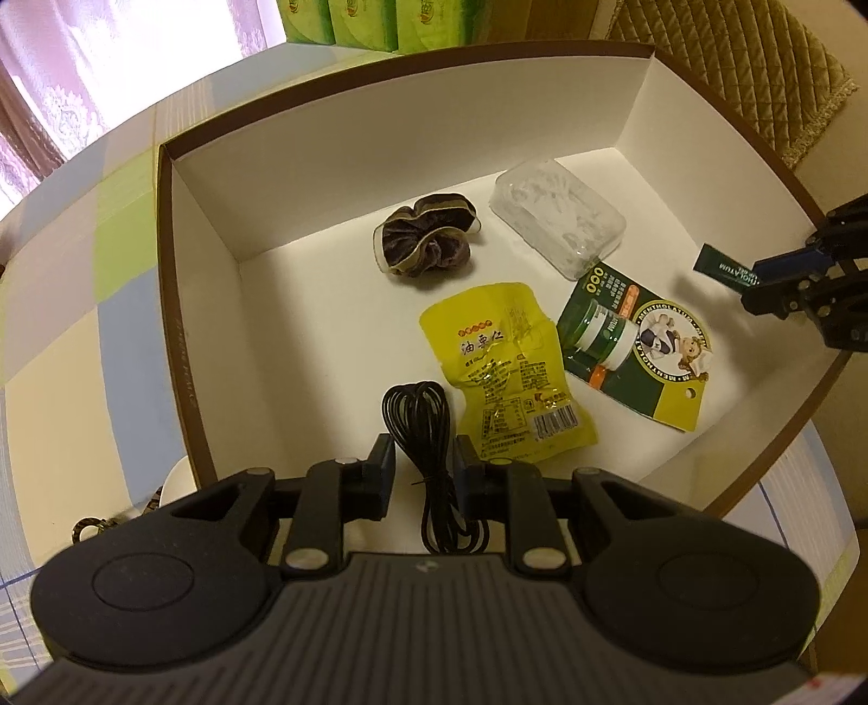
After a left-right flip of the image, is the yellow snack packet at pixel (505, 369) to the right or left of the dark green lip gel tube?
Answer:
right
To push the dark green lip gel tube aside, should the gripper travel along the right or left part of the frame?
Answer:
right
